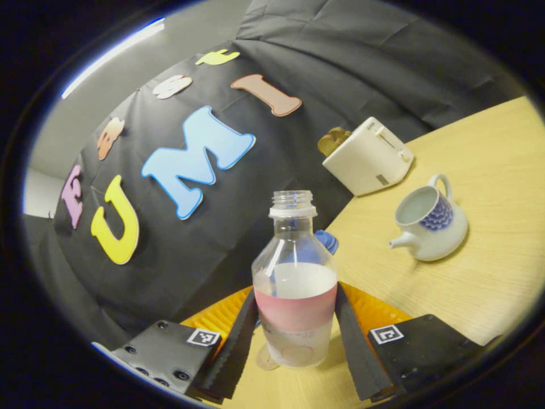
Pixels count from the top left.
In the comparison between point (177, 308) and point (202, 86), the closer to the camera is point (177, 308).
Seen from the camera, point (285, 185) lies at a depth of 56cm.
distance from point (204, 130) to point (202, 86) is roughly 30cm
Point (185, 145) is at a depth of 57cm.
The camera sees point (204, 130) at a depth of 58cm.
